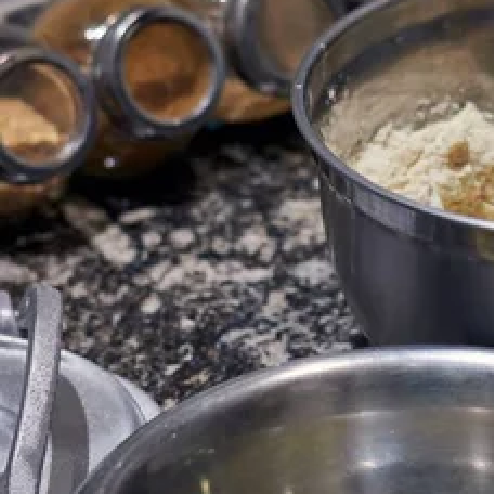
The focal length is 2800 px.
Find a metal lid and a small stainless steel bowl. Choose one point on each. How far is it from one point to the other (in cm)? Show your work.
Metal lid: at (159, 72), depth: about 104.3 cm
Small stainless steel bowl: at (391, 484), depth: about 83.5 cm
Offset across the image: about 15.7 cm
Depth offset = 104.3 - 83.5 = 20.8 cm
Total distance = sqrt(offset across the image^2 + depth offset^2) = sqrt(15.7^2 + 20.8^2) = 26.1 cm
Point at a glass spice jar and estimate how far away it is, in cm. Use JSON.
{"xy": [137, 72], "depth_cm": 104.0}
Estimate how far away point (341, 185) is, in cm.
86.0
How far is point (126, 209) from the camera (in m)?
1.04
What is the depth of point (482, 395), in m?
0.82
